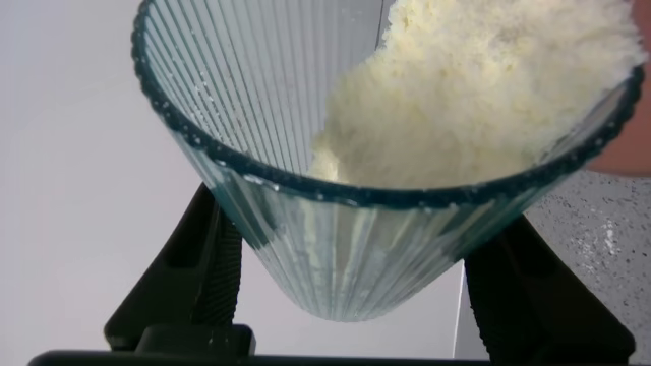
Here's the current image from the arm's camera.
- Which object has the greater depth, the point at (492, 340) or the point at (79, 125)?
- the point at (79, 125)
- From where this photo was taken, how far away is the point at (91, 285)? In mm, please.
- around 488 mm
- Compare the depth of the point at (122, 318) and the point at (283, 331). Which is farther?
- the point at (283, 331)
